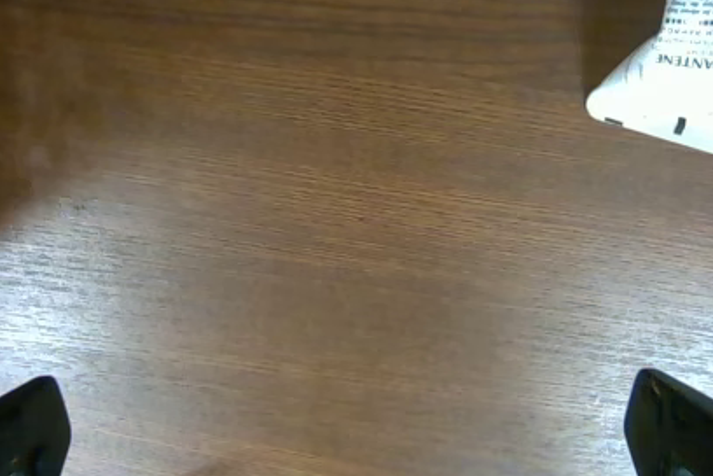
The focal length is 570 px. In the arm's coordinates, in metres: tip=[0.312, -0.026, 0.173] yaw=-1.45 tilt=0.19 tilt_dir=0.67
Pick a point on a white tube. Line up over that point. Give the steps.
White tube: pixel (696, 90)
Where the gripper would land: (387, 163)
Offset right in the image ~ 0.113 m
Offset up in the image ~ 0.042 m
Image right, in the arm's axes = (cos(yaw), sin(yaw)) = (cos(-1.45), sin(-1.45)) = (0.121, -0.993)
Image up, in the arm's axes = (-sin(yaw), cos(yaw)) = (0.993, 0.121)
Move = offset right * image right + offset up * image up = 0.113 * (0.121, -0.993) + 0.042 * (0.993, 0.121) = (0.055, -0.107) m
New position = tip + move = (0.312, -0.026) + (0.055, -0.107) = (0.367, -0.133) m
Distance to move = sqrt(0.055**2 + (-0.107)**2) = 0.120 m
Already lined up (within 0.02 m)? 0.120 >= 0.02, so no
